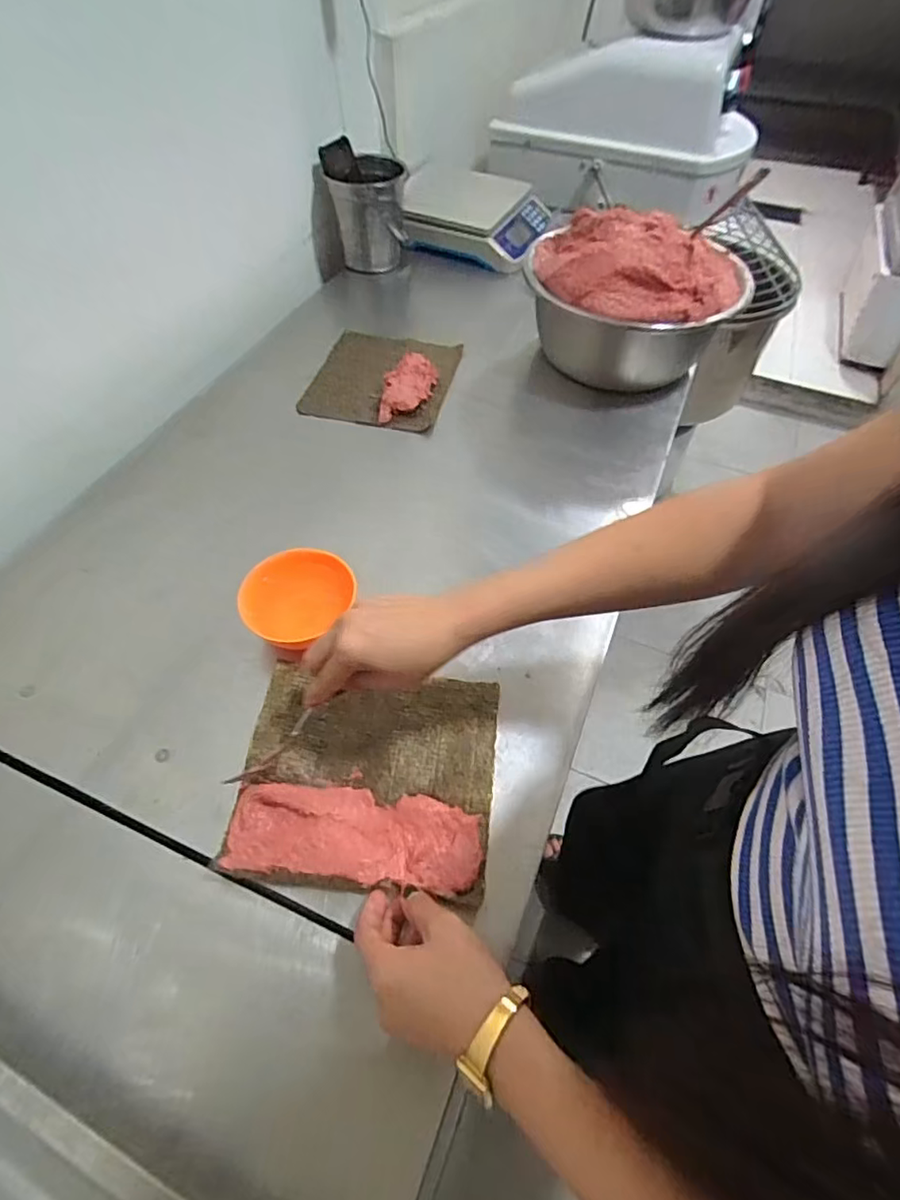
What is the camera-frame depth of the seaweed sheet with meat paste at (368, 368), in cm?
78.8
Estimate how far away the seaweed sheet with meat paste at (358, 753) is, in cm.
46.3
